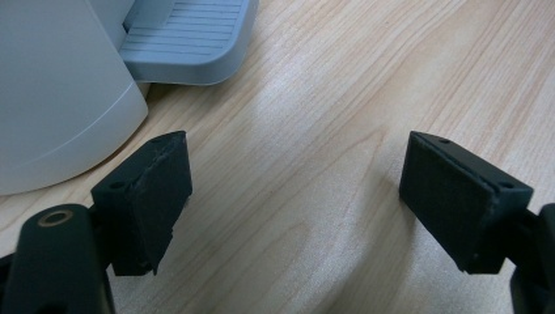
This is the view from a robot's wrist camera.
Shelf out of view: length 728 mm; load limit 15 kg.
(1) What's the depth of pixel (491, 226) in this frame (meters)? Leave out the unit.
Solution: 0.060
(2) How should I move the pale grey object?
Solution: Grip it by its main body rather than by the ridged part that sticks out.
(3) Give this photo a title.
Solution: Open Gripper Over a Wooden Surface
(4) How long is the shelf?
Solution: The shelf is 728 mm long.
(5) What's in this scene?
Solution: A light wood-grain surface fills most of the view, with dark gripper jaws at the left and right edges. At the upper left is a smooth pale grey object with a blue-grey ridged part sticking out from it.
(6) Any idea how far the point at (190, 39) is from pixel (268, 179) (meters)? Leave out the unit.
Solution: 0.055
